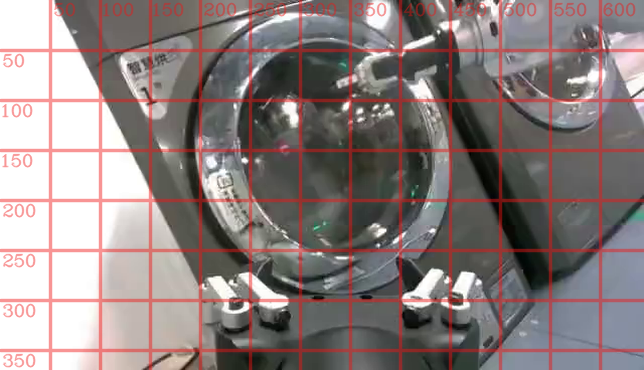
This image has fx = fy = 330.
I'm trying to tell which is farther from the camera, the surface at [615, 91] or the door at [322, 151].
The surface at [615, 91] is the more distant one.
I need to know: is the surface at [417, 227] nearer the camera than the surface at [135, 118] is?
no
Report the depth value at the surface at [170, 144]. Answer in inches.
Roughly 22 inches.
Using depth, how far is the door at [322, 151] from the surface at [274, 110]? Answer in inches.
I'd say 5 inches.
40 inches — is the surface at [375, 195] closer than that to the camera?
yes
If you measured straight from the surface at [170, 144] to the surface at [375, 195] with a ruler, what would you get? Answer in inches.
~17 inches
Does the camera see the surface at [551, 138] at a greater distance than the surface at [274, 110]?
yes
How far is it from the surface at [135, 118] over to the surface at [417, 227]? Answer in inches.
Around 22 inches, point to point.
